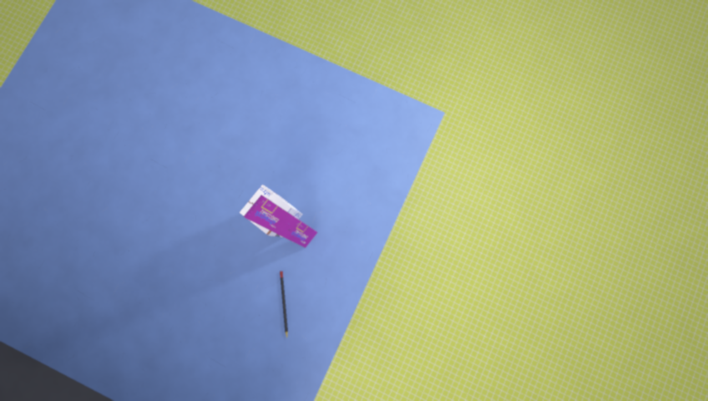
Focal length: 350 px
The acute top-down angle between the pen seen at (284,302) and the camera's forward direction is 6 deg.
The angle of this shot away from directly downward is 7 deg.
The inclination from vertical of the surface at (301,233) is 18 deg.
